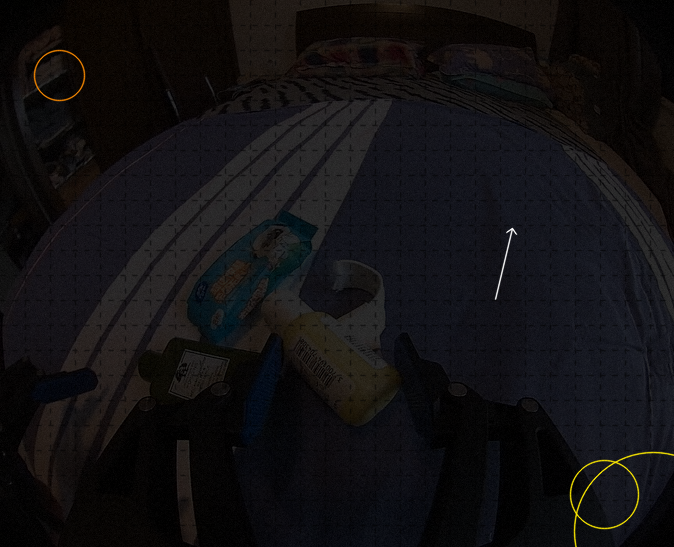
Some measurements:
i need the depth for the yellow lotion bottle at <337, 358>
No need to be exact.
101 mm

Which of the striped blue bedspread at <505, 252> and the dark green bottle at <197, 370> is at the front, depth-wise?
the dark green bottle

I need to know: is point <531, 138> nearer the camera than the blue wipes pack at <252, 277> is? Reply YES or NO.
NO

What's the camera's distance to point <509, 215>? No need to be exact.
201 mm

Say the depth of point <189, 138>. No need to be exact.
490 mm

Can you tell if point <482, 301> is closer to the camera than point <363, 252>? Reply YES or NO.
YES

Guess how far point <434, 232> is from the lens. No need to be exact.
189 mm

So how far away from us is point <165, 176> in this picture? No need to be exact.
342 mm

